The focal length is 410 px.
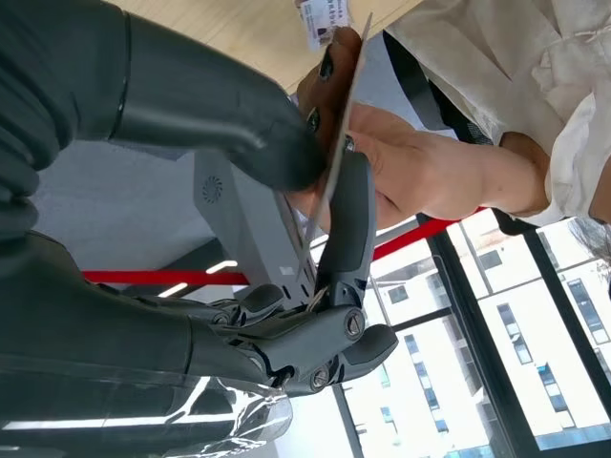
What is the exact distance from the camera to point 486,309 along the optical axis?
10.825ft

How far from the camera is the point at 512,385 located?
304.0 cm

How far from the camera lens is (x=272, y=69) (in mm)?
571

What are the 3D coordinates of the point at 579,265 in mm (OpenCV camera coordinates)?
(2060, 276, 2981)

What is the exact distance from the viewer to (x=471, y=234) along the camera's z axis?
11.536ft

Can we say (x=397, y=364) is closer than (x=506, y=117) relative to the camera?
No

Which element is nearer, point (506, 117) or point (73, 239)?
point (506, 117)

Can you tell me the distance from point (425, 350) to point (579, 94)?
331.9cm

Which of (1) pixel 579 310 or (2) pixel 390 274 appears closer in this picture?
(1) pixel 579 310

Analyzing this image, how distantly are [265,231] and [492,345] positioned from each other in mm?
2581

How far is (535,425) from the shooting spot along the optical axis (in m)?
2.929

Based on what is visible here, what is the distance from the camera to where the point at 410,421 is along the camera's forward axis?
3.537 meters

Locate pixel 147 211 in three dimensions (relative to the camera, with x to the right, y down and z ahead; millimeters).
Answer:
(-962, -107, 2548)

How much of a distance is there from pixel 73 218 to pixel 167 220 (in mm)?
574

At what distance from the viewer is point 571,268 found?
9.877ft

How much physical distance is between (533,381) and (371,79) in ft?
8.333

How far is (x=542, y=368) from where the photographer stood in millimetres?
2980
